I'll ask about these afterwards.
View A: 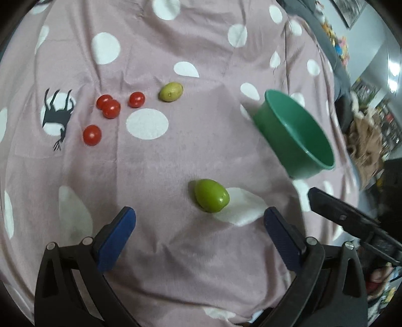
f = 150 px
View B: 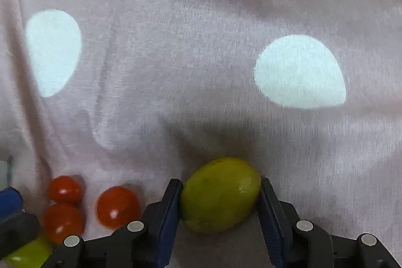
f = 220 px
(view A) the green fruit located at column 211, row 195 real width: 43 mm
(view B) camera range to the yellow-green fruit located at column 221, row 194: 100 mm
